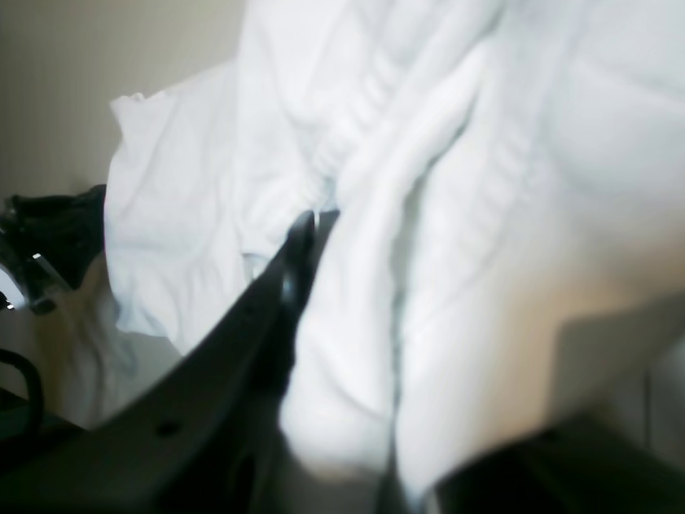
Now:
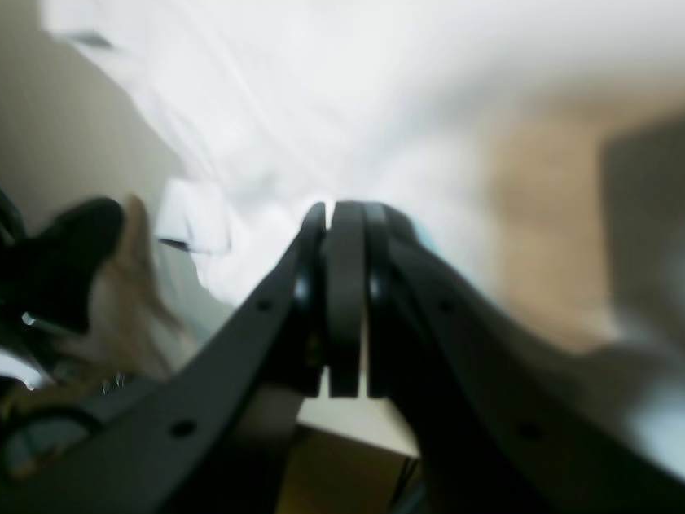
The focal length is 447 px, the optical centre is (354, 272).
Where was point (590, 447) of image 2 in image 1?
on the gripper
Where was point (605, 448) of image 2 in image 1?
on the gripper
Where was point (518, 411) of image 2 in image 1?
on the gripper
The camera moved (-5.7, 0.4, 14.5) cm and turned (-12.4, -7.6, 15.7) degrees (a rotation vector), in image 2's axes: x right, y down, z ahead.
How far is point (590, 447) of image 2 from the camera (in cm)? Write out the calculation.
Match in image 1: it moves with the camera, so can't triangulate
Estimated depth ~ 5.6 cm
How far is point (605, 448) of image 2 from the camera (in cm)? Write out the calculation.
Match in image 1: it moves with the camera, so can't triangulate
Estimated depth ~ 5.6 cm
